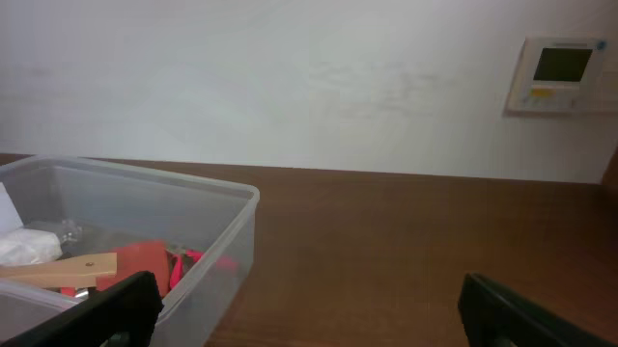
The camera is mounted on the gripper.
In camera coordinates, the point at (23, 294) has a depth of 210mm.
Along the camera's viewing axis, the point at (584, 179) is 607mm out.
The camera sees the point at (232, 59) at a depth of 556mm.
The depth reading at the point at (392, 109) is 575mm.
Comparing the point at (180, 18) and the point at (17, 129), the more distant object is the point at (17, 129).
